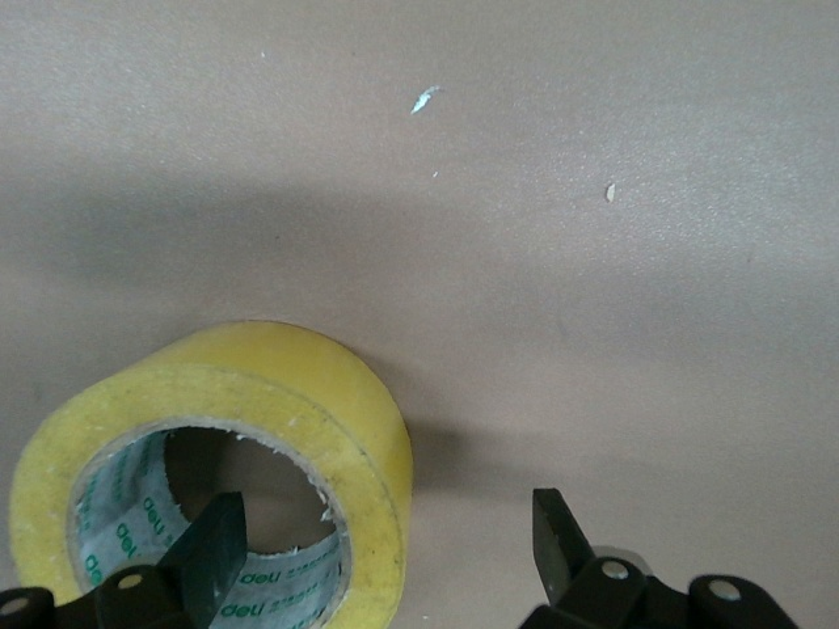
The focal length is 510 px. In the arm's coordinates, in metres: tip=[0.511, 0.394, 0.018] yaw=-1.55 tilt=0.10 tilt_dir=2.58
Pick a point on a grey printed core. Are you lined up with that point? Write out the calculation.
Grey printed core: at (286, 586)
Going straight down, the gripper lands at: (389, 501)
Gap right in the image ≈ -0.037 m
Gap up in the image ≈ -0.033 m
Image right, in the arm's axes = (cos(yaw), sin(yaw)) = (cos(-1.55), sin(-1.55)) = (0.021, -1.000)
Image up, in the arm's axes = (-sin(yaw), cos(yaw)) = (1.000, 0.021)
Move = gap right · image right + gap up · image up = -0.037 · (0.021, -1.000) + (-0.033) · (1.000, 0.021) = (-0.034, 0.036) m
Goal = tip + move = (0.511, 0.394) + (-0.034, 0.036) = (0.477, 0.430) m
Distance to move = √((-0.034)² + 0.036²) = 0.050 m
Lined up (within 0.02 m)? 0.050 ≥ 0.02, so no
